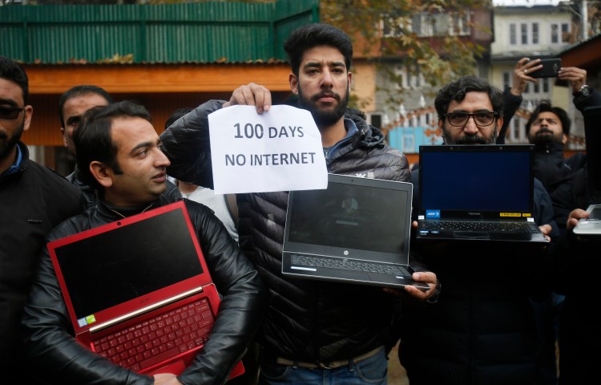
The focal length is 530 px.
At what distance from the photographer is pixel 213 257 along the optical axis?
212 centimetres

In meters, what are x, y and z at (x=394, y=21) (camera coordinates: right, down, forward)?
(2.27, -4.13, 12.71)

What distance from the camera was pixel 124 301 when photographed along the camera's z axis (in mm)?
1978

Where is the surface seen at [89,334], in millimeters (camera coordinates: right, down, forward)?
(-772, 520, 1924)

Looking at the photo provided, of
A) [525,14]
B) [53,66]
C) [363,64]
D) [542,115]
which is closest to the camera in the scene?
[542,115]

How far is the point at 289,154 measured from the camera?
2.20m

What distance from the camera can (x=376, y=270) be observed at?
2.16m

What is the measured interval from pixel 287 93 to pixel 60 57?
475cm

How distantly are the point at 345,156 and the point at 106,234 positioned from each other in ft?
3.67

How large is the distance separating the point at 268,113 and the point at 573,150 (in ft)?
38.8

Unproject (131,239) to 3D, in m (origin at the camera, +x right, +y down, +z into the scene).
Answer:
(-0.65, 0.18, 2.03)

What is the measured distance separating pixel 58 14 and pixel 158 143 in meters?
9.88

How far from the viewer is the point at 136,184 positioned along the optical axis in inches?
84.9

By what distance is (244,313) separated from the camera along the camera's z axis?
6.55 feet

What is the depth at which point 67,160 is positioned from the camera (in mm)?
17438

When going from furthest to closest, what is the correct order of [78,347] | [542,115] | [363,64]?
1. [363,64]
2. [542,115]
3. [78,347]

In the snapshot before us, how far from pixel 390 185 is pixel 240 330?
0.92 metres

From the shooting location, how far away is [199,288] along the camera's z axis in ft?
6.64

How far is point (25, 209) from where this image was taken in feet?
7.22

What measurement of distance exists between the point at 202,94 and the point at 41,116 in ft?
10.3

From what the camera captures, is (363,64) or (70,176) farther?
(363,64)

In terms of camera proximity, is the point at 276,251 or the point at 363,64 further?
the point at 363,64

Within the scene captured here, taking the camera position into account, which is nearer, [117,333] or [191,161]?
[117,333]
